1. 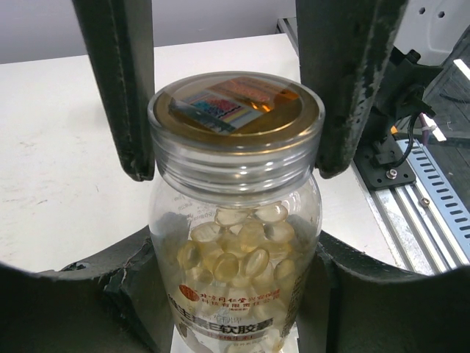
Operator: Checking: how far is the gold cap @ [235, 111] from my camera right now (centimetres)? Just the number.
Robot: 6.0
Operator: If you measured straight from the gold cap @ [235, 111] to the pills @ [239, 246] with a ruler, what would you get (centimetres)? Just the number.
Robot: 3.2
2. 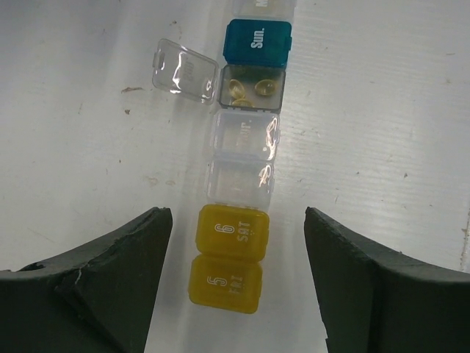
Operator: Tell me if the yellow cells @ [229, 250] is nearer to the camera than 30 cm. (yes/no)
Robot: yes
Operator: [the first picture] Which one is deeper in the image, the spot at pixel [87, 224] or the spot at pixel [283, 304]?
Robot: spot at pixel [87, 224]
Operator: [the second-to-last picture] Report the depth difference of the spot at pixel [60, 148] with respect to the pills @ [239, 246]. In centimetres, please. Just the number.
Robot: 33.9
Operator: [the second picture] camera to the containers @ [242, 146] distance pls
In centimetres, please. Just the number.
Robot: 17.0
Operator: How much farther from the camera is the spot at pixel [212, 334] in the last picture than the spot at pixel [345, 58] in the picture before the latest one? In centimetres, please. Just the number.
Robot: 12.5
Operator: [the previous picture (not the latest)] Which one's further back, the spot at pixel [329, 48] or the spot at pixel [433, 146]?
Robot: spot at pixel [433, 146]
